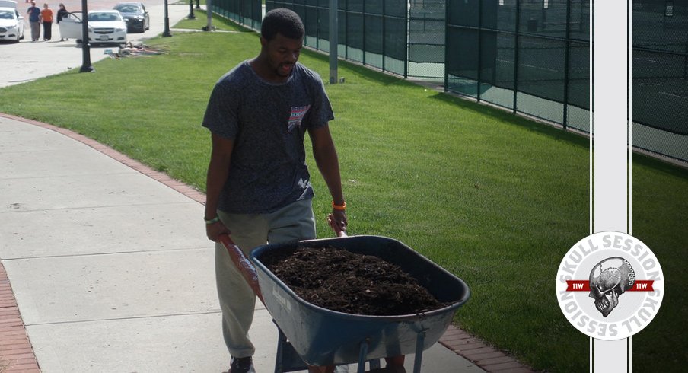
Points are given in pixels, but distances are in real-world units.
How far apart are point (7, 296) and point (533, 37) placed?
444 inches

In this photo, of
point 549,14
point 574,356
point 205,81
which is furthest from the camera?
point 205,81

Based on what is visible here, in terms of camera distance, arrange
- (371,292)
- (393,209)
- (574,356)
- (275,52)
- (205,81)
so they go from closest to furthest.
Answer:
(371,292) → (275,52) → (574,356) → (393,209) → (205,81)

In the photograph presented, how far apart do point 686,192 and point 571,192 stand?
1.36 metres

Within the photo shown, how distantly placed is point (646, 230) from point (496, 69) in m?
9.63

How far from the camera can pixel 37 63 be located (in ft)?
94.2

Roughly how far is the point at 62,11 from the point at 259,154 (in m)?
37.6

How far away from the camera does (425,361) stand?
18.1 ft

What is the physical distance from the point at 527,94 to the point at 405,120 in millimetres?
2399

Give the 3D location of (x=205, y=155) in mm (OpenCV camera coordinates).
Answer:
(-1811, -404, 12367)

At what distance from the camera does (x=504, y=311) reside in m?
6.40

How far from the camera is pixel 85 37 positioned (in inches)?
976

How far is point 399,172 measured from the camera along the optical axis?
450 inches

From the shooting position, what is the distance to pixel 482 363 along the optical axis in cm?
550

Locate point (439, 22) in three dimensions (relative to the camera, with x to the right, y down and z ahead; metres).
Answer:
(2.44, -4.19, 24.09)

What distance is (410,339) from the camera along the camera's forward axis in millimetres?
3572

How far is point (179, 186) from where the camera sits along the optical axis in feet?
34.6

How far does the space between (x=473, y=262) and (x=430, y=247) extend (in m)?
0.55

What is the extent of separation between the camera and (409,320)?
11.3ft

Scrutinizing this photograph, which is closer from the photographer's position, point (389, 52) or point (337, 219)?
point (337, 219)

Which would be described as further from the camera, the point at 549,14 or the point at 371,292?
the point at 549,14

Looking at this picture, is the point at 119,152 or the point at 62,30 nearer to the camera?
the point at 119,152

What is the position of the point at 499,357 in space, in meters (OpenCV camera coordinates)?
(0.93, 1.02, 5.61)
